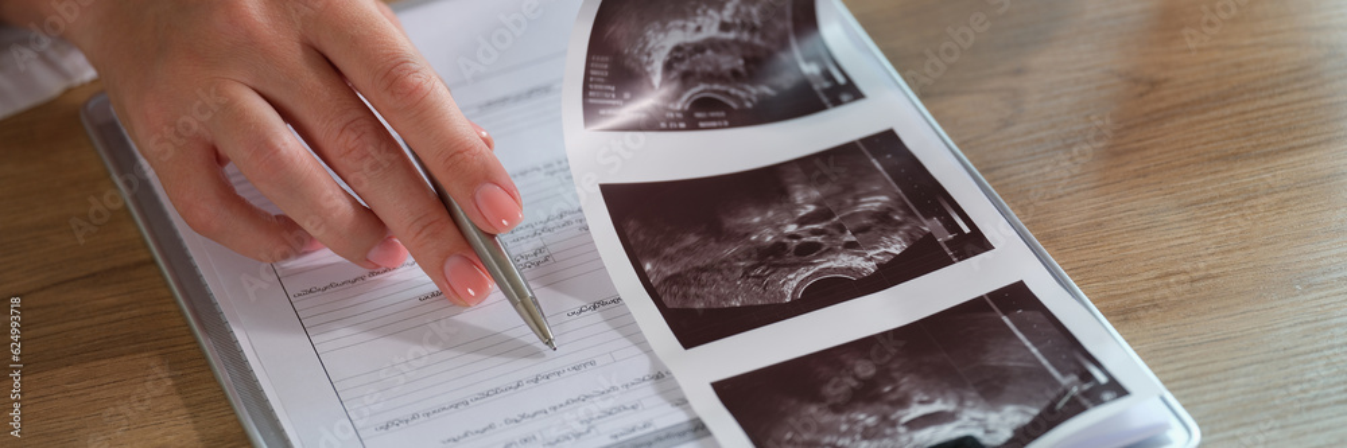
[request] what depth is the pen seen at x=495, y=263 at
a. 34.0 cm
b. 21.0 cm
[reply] a
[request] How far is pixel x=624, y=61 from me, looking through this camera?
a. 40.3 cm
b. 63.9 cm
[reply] a
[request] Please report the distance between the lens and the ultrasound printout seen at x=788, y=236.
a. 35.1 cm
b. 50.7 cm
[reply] a
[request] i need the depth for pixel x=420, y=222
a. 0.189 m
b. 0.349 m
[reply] b
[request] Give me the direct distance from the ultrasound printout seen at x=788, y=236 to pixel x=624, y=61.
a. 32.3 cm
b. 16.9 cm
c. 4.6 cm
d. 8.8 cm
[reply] d
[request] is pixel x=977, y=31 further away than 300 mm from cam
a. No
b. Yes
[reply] b
